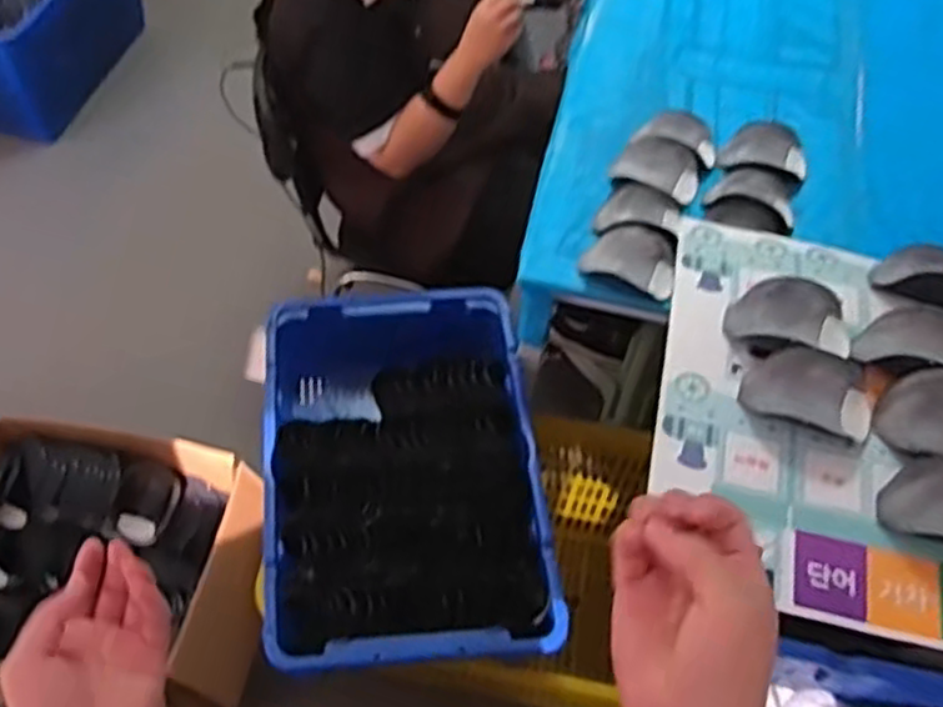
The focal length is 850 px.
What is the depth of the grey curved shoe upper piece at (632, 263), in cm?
128.5
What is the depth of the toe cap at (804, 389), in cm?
96.8
